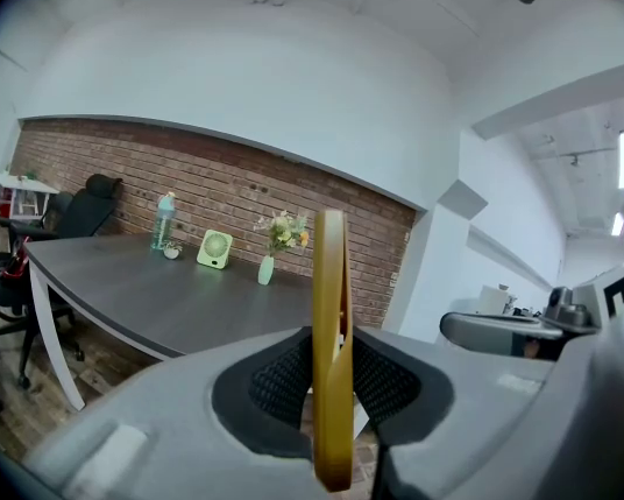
How far away does the surface at 298,142 sit from the point where this was shot? A rough figure will do.
89 centimetres
Report the point-to-point distance between the surface at 233,325 and the surface at 483,295. A rough figure will do.
187 centimetres
Could you work out the distance between the surface at 217,237 and the surface at 281,290? A rough figure will do.
39 centimetres
For this image, is the surface at 483,295 less than 80 centimetres away from the camera?
No
Measure the straight-line distance from the surface at 412,328 to the surface at 298,142. A rough figure will do.
140 centimetres
